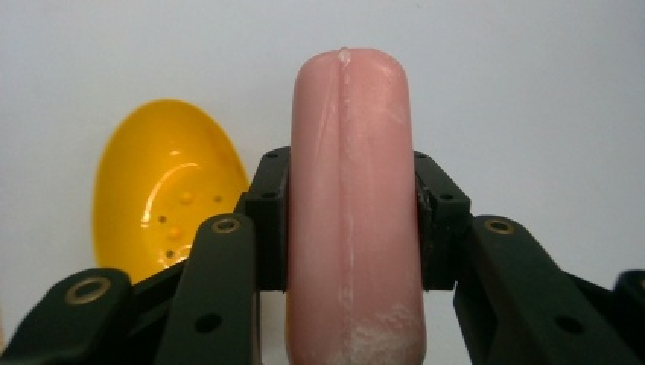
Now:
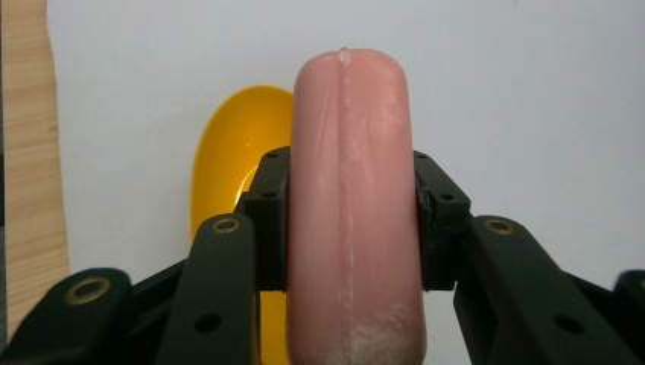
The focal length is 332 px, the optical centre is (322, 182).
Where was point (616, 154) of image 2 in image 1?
[509, 134]
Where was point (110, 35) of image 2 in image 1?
[30, 67]
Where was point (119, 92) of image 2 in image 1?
[41, 118]
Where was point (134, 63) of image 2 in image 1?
[56, 90]
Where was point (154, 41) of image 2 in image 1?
[75, 69]
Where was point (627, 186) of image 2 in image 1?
[519, 161]
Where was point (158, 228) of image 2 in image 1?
[84, 241]
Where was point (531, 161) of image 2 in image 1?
[433, 147]
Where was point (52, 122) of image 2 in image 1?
out of view
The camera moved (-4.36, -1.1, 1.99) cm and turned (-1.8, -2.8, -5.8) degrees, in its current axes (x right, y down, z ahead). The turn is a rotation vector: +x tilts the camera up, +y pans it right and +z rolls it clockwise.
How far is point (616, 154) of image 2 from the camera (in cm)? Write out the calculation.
Match in image 1: (509, 134)
Lens distortion: small
Without the rotation = (509, 134) rotated by (1.8, 2.8, 5.8) degrees = (536, 142)
Disparity in x = 536 - 616 = -80 px
Pixels from centre = 536 - 322 = 214 px
Depth = (focal length * move right - pixels from centre * move ahead) / disparity = (332 * (-4.36) - 214 * 1.99) / (-80) = (-1447.52 - 425.86) / (-80) = -1873.38 / (-80) = 23.4 cm
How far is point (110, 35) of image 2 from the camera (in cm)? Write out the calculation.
Match in image 1: (30, 67)
Lens distortion: small
Without the rotation = (30, 67) rotated by (1.8, 2.8, 5.8) degrees = (67, 33)
Disparity in x = 67 - 110 = -43 px
Pixels from centre = 67 - 322 = -255 px
Depth = (focal length * move right - pixels from centre * move ahead) / disparity = (332 * (-4.36) - (-255) * 1.99) / (-43) = (-1447.52 - (-507.45)) / (-43) = -940.07 / (-43) = 21.9 cm
